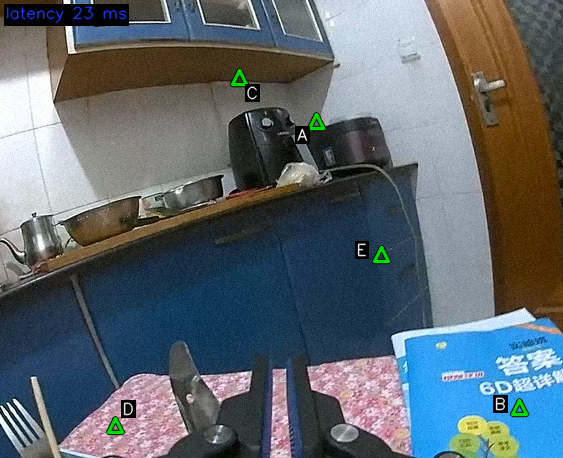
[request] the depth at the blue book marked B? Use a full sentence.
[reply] Looking through the camera, the blue book marked B is about 0.212 metres away.
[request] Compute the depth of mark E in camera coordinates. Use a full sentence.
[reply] Mark E has a depth from the camera of 1.139 metres.
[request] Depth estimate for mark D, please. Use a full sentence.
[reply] The depth at mark D is 0.340 metres.
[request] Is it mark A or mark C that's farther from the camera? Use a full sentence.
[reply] Comparing how far mark A and mark C are from the camera, the farther is mark A.
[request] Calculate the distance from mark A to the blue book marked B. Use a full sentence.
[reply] A straight line from mark A to the blue book marked B would be 1.556 metres long.
